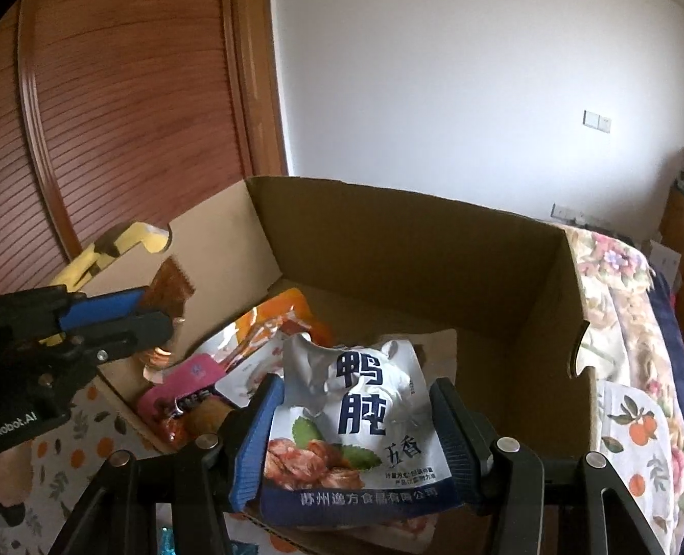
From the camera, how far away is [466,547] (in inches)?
4.86

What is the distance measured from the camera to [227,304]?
11.79 inches

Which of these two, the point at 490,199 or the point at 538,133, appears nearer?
the point at 538,133

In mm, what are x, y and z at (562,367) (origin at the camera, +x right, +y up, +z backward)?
(112, -44, -127)

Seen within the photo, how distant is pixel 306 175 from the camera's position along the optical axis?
7.204 ft

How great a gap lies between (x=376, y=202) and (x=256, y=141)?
3.278 ft

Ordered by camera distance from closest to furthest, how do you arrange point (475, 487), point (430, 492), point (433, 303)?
point (475, 487)
point (430, 492)
point (433, 303)

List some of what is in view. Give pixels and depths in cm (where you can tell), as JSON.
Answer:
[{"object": "pink packet", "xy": [181, 385], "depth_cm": 20.4}, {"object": "open cardboard box", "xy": [416, 248], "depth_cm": 25.8}, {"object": "floral quilt", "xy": [630, 320]}]

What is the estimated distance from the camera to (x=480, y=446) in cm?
6.8

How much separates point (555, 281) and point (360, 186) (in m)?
0.17

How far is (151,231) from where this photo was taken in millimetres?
553

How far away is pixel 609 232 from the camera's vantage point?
4.476 feet

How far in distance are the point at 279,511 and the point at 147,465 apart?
0.141 feet

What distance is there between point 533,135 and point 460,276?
165.8cm

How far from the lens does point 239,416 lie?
86mm

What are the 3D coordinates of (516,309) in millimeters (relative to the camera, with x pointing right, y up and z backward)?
(147, -26, -236)

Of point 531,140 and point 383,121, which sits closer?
point 531,140

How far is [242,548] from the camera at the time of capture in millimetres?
138
